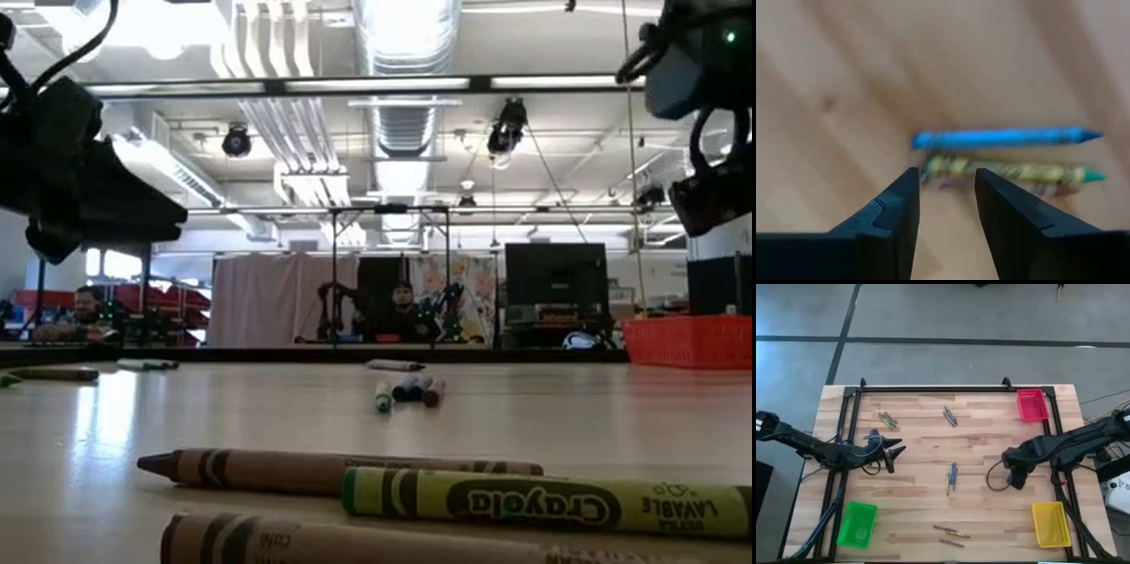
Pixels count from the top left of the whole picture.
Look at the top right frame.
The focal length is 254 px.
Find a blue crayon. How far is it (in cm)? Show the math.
Position in the image: (1004, 137)
Opposite edges: (912, 142), (1102, 134)
Size in pixels = √((1102 − 912)² + (142 − 134)²) = 190 px
True size ≈ 9.7 cm
Depth = focal length × true size ÷ size in pixels = 254 × 9.7 ÷ 190 = 13.0 cm
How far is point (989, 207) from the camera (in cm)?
8.8
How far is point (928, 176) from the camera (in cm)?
14.3
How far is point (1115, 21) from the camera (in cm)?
11.0
